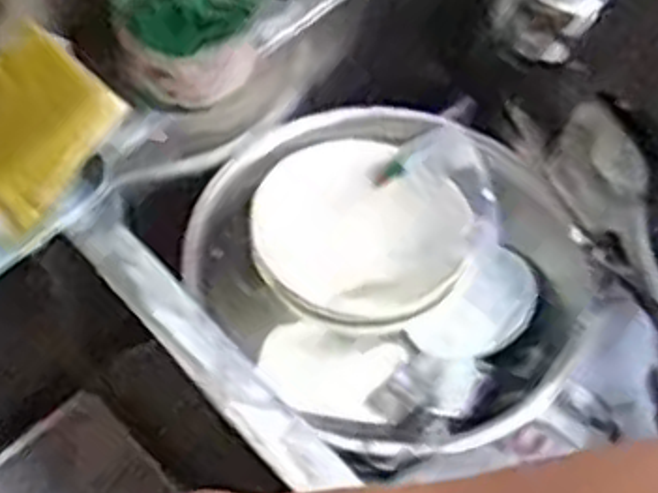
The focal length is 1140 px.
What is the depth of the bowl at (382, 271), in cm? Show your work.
Opposite edges: (266, 134), (525, 428)
Actual size ≈ 27.6 cm
Size in pixels = sqrt((525 - 266)^2 + (428 - 134)^2) = 392 px
Depth = focal length * actual size / size in pixels = 1140 * 27.6 / 392 = 80.3 cm
